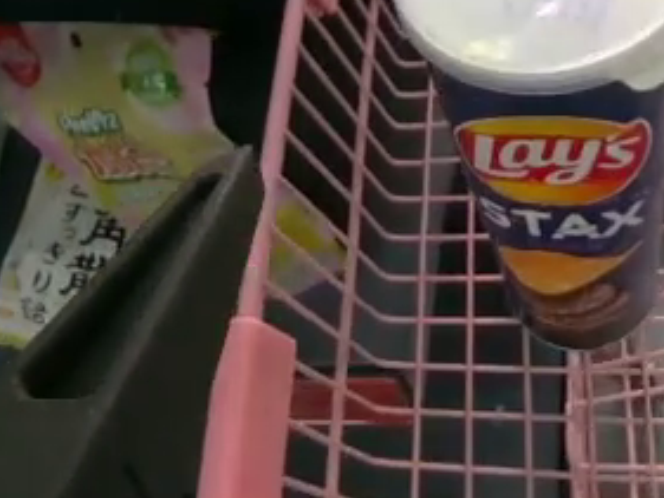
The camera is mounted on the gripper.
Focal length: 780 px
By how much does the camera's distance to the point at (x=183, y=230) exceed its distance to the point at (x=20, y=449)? 3.1 centimeters
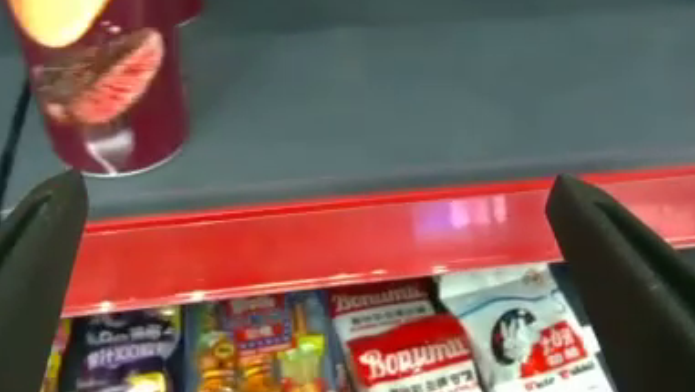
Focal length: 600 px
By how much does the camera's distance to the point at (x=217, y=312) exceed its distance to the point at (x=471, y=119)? 33.5 centimeters
